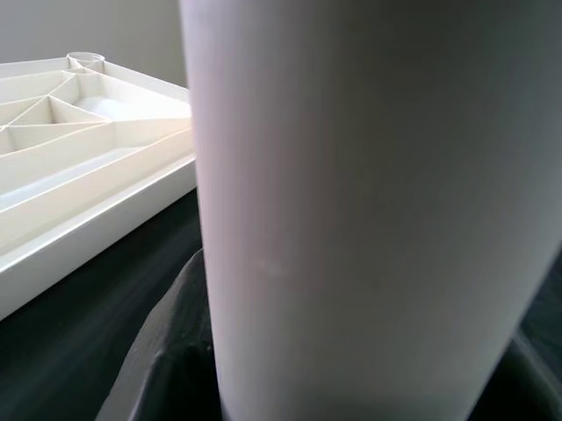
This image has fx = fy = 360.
Please tell me the depth of the point at x=125, y=265 as seen from the camera. (in inches)
10.2 inches.
The point at x=128, y=271 closer than 5 inches to the lens?
No.
between the point at x=70, y=353 and the point at x=122, y=96 which is further from camera
The point at x=122, y=96.
Tell me whether the point at x=75, y=310 is closer to the camera than the point at x=151, y=271.
Yes.
What is the depth value of the point at x=75, y=186, in inches?
10.9 inches.
